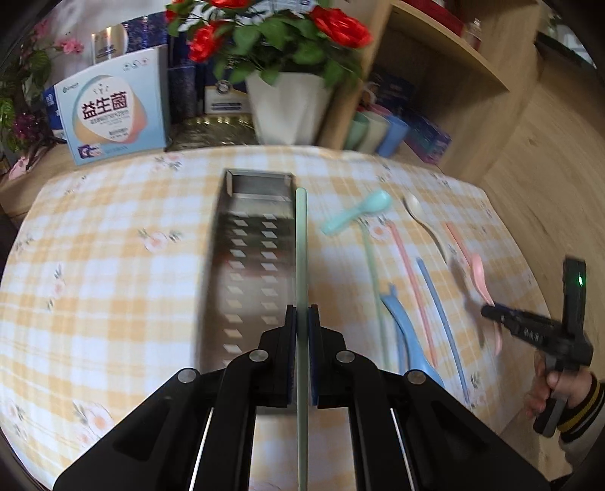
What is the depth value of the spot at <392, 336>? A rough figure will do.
Roughly 24 centimetres.
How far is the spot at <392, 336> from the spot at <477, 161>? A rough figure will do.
Approximately 60 centimetres.
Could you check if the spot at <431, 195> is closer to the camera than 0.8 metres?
Yes
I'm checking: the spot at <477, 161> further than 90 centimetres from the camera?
No
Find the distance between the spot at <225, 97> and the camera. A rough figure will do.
Somewhere near 50 centimetres.
